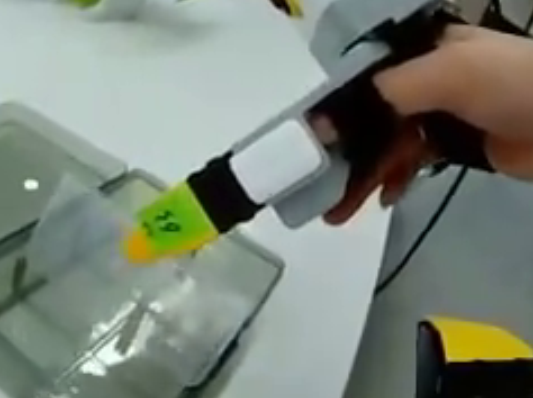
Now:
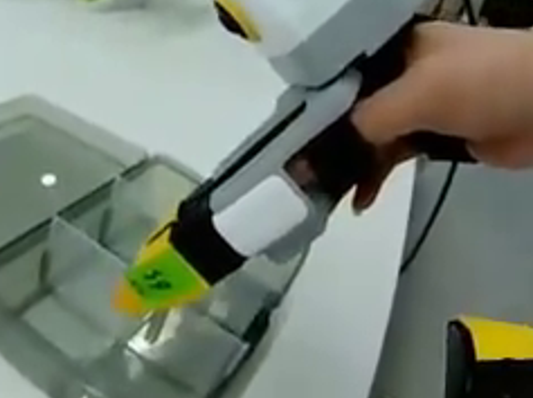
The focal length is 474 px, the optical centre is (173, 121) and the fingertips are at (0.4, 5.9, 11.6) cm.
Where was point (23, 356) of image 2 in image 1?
out of view
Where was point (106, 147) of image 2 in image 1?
[87, 158]
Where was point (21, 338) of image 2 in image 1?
out of view
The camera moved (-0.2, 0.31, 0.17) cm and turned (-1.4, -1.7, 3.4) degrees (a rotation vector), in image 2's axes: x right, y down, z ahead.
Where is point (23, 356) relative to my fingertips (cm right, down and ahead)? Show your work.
In image 1: out of view, so can't triangulate
Estimated depth ≈ 18.1 cm
Right of the camera ≈ -6.5 cm
Down from the camera ≈ 10.2 cm
Offset = (right, down, depth) - fingertips = (-6.5, 10.2, 18.1) - (0.4, 5.9, 11.6) = (-6.9, 4.3, 6.5) cm
Would the fingertips close on that exact spot? no
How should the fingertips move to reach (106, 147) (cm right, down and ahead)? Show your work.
In image 1: (87, 158)
Lens distortion: small
Without the rotation = (87, 158) rotated by (1.4, 1.7, -3.4) degrees = (104, 151)
Shift in y = 151 - 147 = 4 px, too small to triangulate
Estimated depth ≈ 32.4 cm
Right of the camera = (x - centre x) · depth / focal length = (106 - 173) · 32.4 / 474 = -4.6 cm
Down from the camera = (y - centre y) · depth / focal length = (147 - 121) · 32.4 / 474 = 1.8 cm
Offset = (right, down, depth) - fingertips = (-4.6, 1.8, 32.4) - (0.4, 5.9, 11.6) = (-5.0, -4.1, 20.8) cm
Would the fingertips close on that exact spot? no
